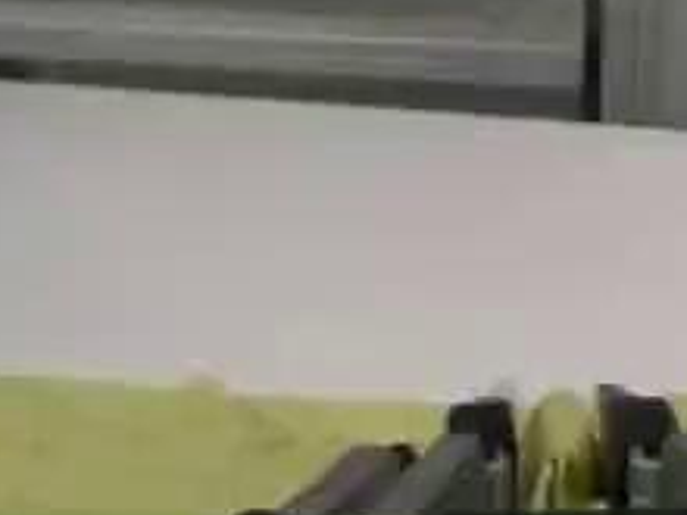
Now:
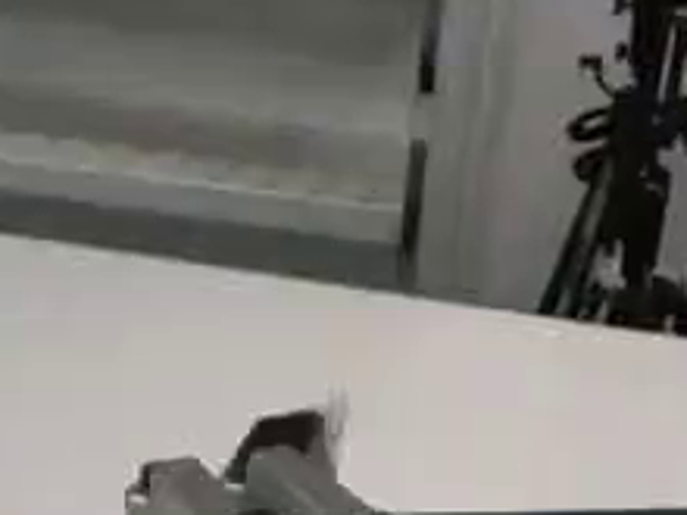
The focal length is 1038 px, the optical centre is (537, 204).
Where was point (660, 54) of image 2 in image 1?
out of view
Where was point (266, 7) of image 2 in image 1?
out of view
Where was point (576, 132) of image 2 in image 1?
out of view
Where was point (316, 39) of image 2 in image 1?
out of view
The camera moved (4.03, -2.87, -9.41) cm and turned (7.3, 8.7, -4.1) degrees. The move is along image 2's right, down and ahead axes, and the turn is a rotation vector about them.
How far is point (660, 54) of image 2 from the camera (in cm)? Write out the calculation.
In image 1: out of view, so can't triangulate
Depth by eye ≈ 116.2 cm
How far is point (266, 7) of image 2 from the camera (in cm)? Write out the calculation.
In image 1: out of view, so can't triangulate
Depth by eye ≈ 146.3 cm
